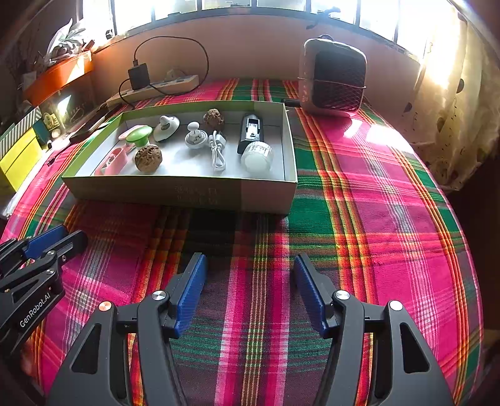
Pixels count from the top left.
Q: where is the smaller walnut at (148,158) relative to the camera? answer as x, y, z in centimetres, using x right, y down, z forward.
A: (-9.8, -5.0, 16.7)
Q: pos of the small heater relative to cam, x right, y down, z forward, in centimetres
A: (12.3, -20.4, 20.9)
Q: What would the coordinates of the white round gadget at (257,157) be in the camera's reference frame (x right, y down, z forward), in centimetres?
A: (0.8, -4.5, 16.0)
